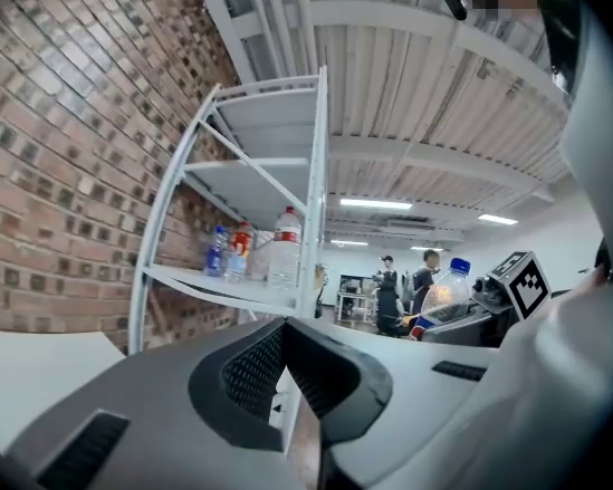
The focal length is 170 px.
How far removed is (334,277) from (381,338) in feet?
16.691

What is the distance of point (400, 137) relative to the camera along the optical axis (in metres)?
1.896

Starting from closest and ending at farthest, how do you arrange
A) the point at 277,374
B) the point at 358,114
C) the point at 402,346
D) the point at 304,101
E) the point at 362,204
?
the point at 402,346, the point at 277,374, the point at 304,101, the point at 358,114, the point at 362,204

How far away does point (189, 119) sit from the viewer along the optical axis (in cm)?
56.2

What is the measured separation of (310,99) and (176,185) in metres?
0.735

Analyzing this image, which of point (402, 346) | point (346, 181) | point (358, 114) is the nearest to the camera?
point (402, 346)

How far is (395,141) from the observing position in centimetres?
192.4

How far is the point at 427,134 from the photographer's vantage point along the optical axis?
5.634 feet

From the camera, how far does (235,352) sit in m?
0.065

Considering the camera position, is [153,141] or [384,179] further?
[384,179]

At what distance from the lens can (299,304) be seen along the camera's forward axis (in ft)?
1.222

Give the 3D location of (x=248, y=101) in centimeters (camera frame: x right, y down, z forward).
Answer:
(-27.0, -70.7, 62.6)

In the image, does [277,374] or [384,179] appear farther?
[384,179]

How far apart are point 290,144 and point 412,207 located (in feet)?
11.168

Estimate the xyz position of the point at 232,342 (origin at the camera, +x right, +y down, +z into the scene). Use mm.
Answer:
(-35, 49, 74)

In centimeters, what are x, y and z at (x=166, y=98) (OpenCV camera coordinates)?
(-56.8, -60.4, 40.6)

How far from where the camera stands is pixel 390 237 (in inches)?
194.39

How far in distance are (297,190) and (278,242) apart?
0.232m

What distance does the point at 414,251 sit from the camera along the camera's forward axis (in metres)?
4.770

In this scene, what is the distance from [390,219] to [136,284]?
15.762 ft

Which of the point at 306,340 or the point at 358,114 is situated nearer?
the point at 306,340

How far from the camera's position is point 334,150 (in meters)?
1.980

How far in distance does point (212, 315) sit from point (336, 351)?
116.6cm
